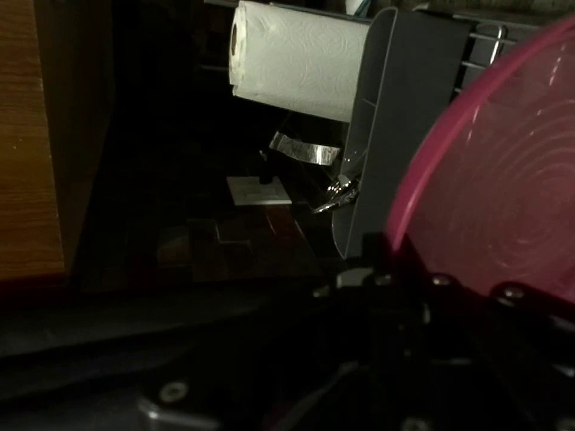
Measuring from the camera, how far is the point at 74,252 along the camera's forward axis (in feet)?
2.149

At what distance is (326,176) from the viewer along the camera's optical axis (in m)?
0.990

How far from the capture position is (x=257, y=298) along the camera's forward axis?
50.6cm

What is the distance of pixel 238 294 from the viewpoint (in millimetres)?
508

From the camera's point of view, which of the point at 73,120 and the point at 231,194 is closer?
the point at 73,120

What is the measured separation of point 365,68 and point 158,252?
41.5cm

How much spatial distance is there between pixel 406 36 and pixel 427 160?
13.91 inches

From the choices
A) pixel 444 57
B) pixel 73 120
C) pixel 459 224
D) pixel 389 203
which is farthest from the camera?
pixel 73 120

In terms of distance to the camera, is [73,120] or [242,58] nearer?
[242,58]

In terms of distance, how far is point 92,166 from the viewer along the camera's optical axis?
2.829 feet

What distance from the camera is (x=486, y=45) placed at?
0.475 meters

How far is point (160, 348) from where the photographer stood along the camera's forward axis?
1.430ft

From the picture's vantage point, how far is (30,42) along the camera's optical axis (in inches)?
17.74

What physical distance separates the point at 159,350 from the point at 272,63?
377 millimetres

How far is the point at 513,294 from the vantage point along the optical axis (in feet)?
0.383

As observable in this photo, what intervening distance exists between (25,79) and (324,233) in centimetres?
50.4

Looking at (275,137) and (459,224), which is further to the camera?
(275,137)

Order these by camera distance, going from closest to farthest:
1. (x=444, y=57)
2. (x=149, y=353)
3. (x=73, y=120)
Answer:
(x=149, y=353), (x=444, y=57), (x=73, y=120)

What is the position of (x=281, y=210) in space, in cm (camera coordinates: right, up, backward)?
(-1.2, 1.0, -85.6)

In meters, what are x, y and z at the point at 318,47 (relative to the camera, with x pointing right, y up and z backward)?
(0.042, 0.224, -0.586)

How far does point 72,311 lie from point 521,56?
46.0 centimetres

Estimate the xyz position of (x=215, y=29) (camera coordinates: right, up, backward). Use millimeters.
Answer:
(-219, 574, -1363)

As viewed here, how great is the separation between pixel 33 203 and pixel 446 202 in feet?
1.660
